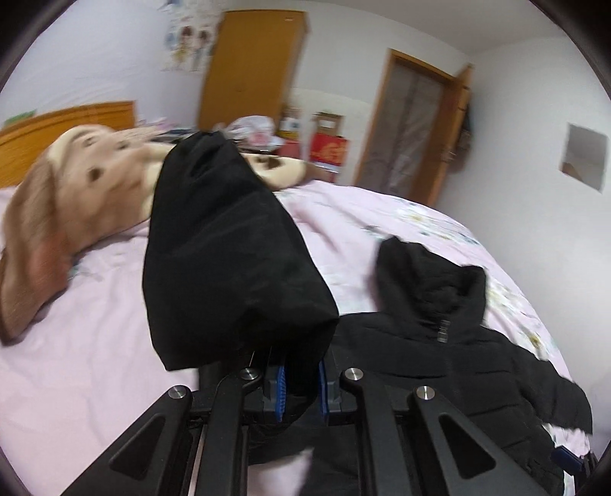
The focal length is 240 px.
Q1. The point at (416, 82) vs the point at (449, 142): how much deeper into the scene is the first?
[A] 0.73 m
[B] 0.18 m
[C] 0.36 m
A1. C

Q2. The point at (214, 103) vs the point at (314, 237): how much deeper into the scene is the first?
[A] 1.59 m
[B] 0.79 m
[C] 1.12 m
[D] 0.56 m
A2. C

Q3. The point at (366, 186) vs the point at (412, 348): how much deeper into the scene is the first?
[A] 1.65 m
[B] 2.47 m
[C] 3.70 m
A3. B

